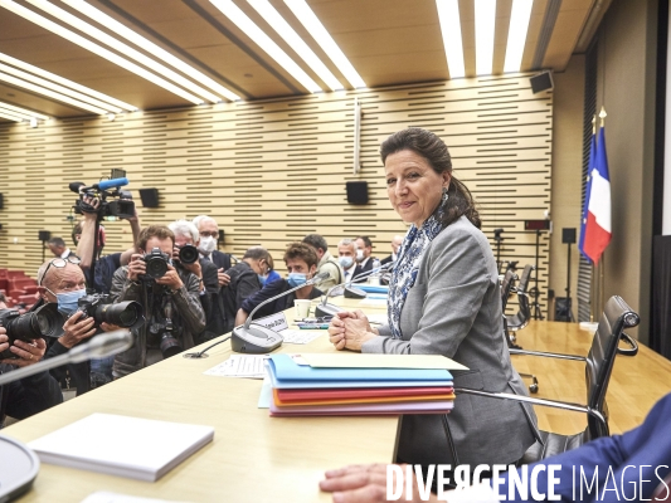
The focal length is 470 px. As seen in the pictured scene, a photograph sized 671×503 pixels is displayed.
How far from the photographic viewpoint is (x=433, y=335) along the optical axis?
1.32 meters

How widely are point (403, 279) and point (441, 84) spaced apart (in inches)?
276

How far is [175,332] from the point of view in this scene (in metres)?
2.65

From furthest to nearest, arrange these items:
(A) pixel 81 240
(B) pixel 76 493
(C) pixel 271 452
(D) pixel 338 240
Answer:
(D) pixel 338 240, (A) pixel 81 240, (C) pixel 271 452, (B) pixel 76 493

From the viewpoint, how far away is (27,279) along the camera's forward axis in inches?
285

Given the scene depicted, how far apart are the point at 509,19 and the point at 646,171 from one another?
98.9 inches

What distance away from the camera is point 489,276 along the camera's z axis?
1.36 metres

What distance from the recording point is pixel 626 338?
1.49m

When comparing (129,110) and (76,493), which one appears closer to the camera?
(76,493)

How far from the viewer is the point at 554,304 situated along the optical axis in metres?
7.37

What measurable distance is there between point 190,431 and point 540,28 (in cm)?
669

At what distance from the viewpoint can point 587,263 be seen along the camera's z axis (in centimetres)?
713

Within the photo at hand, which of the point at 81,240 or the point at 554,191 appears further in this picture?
the point at 554,191

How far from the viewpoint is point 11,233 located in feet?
34.7

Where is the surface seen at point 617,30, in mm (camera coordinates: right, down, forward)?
(3438, -2694, 5768)

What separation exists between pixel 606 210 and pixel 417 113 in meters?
3.50

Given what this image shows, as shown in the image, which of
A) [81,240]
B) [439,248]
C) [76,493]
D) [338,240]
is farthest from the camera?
[338,240]

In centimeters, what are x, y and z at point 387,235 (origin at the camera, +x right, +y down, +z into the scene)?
(88, -27, 807)

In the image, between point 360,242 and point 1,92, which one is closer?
point 360,242

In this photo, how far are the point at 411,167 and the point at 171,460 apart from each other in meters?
1.15

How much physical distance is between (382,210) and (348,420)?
23.4 ft

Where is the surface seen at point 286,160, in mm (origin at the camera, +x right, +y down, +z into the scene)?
(-899, -1674, 8681)

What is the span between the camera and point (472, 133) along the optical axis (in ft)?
25.2
